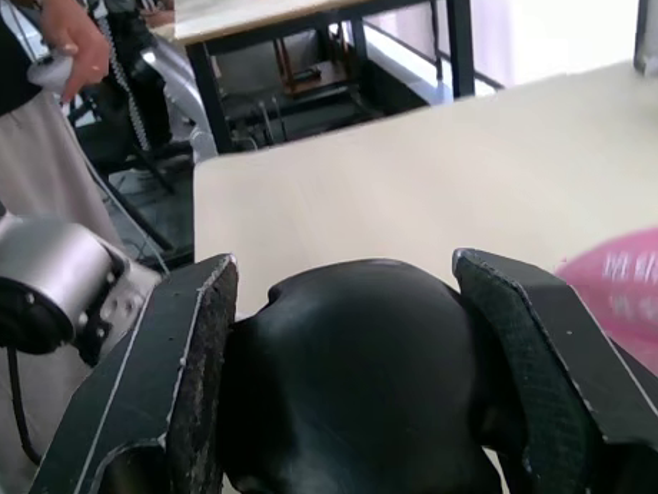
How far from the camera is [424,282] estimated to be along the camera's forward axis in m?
0.09

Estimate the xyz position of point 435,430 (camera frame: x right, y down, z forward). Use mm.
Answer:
(13, 22, 70)

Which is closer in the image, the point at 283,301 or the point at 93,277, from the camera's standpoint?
the point at 283,301

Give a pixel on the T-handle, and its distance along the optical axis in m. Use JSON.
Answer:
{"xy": [356, 415], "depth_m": 0.070}

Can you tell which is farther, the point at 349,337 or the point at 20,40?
the point at 20,40

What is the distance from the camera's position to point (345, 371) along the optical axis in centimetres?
7.4

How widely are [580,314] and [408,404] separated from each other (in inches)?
0.94

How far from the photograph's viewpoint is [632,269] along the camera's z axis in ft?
0.98

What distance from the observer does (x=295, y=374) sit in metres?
0.07

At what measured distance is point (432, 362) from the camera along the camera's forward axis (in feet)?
0.24

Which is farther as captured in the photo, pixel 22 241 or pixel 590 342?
pixel 22 241

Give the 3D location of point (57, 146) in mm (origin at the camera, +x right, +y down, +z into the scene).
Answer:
(-409, -151, 814)

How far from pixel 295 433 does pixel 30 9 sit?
0.91m

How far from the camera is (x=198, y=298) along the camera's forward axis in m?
0.08

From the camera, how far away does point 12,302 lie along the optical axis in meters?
0.32

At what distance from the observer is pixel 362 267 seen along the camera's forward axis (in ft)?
0.29
